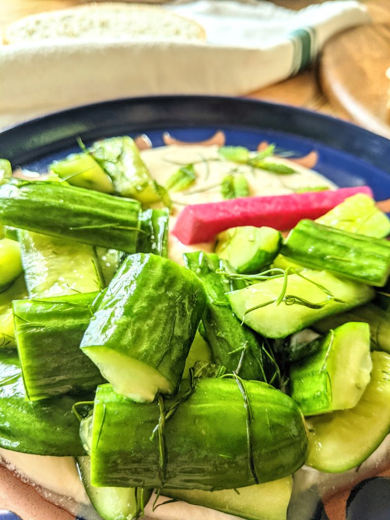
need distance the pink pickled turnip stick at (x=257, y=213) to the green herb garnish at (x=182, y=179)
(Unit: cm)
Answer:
4.2cm
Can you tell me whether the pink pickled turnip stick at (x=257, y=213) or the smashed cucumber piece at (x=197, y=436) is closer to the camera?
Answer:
The smashed cucumber piece
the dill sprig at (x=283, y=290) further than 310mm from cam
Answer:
No
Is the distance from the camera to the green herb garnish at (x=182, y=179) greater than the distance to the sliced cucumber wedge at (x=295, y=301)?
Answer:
Yes
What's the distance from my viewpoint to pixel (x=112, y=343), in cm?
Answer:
14.9cm
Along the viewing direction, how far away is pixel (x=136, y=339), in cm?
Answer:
15.2cm
